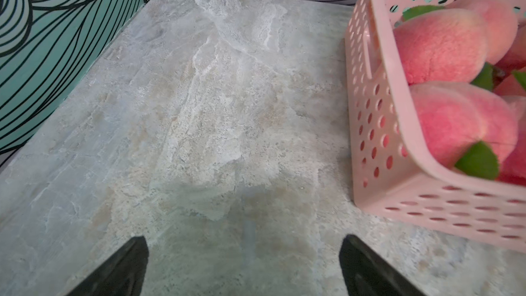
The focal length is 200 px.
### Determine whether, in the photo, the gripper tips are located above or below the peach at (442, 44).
Below.

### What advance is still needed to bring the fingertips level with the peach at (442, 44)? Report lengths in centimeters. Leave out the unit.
10

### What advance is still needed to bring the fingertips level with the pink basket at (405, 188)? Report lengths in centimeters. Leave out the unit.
2

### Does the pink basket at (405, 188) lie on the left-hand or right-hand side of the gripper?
right

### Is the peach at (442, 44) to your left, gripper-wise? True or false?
False.

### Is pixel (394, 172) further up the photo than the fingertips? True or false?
True.

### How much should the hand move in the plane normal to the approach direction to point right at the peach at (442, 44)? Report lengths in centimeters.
15 right, 8 up

